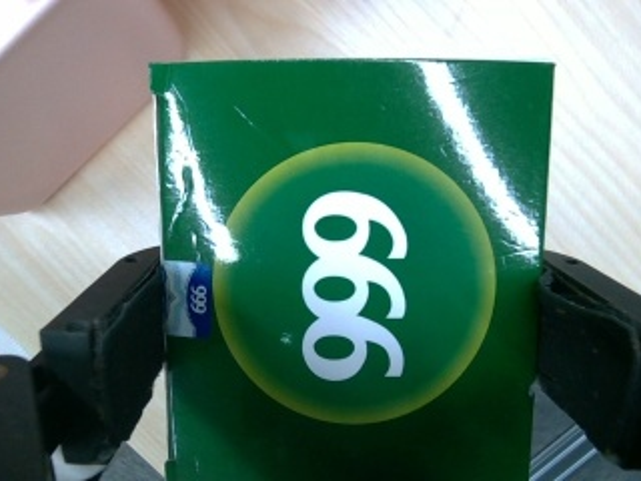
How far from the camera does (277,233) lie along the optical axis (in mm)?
81

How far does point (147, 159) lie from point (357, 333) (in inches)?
8.51

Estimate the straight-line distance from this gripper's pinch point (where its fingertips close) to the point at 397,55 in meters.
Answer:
0.187

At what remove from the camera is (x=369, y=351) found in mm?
84

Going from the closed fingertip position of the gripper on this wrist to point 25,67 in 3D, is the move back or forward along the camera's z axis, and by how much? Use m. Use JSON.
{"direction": "forward", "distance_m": 0.028}

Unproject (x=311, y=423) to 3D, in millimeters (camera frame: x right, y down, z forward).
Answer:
(-2, 36, 86)

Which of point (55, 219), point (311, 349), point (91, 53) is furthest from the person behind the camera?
point (55, 219)

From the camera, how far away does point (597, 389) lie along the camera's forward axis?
7.0 cm

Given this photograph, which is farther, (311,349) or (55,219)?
(55,219)

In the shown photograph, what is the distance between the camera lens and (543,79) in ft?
0.250

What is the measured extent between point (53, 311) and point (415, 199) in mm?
268

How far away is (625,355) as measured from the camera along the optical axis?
2.51 inches

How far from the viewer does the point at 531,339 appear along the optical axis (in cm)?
8.3

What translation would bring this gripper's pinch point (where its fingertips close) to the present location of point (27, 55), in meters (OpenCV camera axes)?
(-0.100, -0.067, 0.024)

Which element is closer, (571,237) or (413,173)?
(413,173)

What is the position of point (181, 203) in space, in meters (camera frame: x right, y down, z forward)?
(-0.026, -0.007, 0.081)

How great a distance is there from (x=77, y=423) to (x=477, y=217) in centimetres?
7.5

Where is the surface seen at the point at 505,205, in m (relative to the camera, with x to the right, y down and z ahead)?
(0.033, -0.006, 0.080)

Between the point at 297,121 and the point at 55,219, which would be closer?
the point at 297,121

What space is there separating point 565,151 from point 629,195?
0.049 metres

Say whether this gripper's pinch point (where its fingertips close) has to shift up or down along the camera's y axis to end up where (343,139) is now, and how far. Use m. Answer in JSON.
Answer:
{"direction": "up", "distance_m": 0.025}

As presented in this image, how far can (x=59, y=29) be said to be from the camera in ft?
0.459

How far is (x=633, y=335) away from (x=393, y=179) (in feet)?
0.141

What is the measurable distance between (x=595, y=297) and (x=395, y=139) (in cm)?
4.2

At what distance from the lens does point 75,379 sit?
6.3 cm

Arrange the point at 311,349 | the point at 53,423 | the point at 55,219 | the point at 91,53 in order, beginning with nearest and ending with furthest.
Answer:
the point at 53,423, the point at 311,349, the point at 91,53, the point at 55,219

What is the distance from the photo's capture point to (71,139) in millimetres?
212
